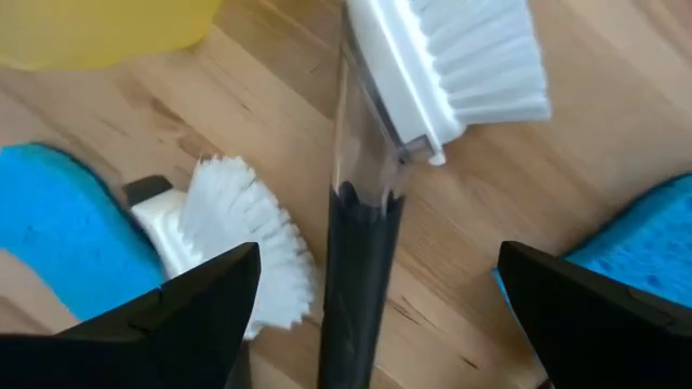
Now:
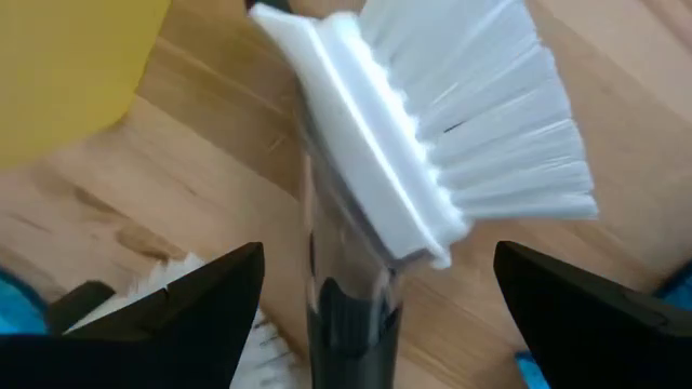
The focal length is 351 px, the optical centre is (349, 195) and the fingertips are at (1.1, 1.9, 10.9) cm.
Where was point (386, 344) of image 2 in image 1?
[390, 222]
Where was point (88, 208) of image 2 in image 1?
[160, 116]
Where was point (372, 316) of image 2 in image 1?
[382, 199]
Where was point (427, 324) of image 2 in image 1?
[422, 236]
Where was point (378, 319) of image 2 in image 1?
[386, 202]
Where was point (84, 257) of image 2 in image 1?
[151, 158]
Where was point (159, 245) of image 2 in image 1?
[212, 152]
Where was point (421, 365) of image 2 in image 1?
[412, 273]
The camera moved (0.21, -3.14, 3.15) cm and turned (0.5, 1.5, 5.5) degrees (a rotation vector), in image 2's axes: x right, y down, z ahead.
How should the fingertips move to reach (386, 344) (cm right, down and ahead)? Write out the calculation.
Same point in image 1: (390, 222)
Lens distortion: small
Corrected for the turn = (390, 222) rotated by (-0.5, -1.5, -5.5) degrees = (383, 221)
Shift in y = 221 - 344 = -123 px
Pixels from centre = 221 - 195 = 26 px
Depth = (focal length * move down - pixels from centre * move ahead) / shift = (351 * (-3.14) - 26 * 3.15) / (-123) = (-1102.14 - 81.9) / (-123) = -1184.04 / (-123) = 9.6 cm
Right of the camera = (x - centre x) * depth / focal length = (386 - 349) * 9.6 / 351 = 1.0 cm
Down from the camera = (y - centre y) * depth / focal length = (344 - 195) * 9.6 / 351 = 4.1 cm
Offset = (right, down, depth) - fingertips = (1.0, 4.1, 9.6) - (1.1, 1.9, 10.9) = (-0.1, 2.2, -1.3) cm
Between the fingers? maybe
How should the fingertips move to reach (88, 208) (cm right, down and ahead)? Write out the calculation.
Same point in image 1: (160, 116)
Lens distortion: small
Corrected for the turn = (160, 116) rotated by (-0.5, -1.5, -5.5) degrees = (142, 137)
Shift in y = 137 - 208 = -71 px
Pixels from centre = 137 - 195 = -58 px
Depth = (focal length * move down - pixels from centre * move ahead) / shift = (351 * (-3.14) - (-58) * 3.15) / (-71) = (-1102.14 - (-182.7)) / (-71) = -919.44 / (-71) = 12.9 cm
Right of the camera ≈ -9.8 cm
Down from the camera ≈ 0.5 cm
Offset = (right, down, depth) - fingertips = (-9.8, 0.5, 12.9) - (1.1, 1.9, 10.9) = (-10.9, -1.4, 2.0) cm
Between the fingers? no
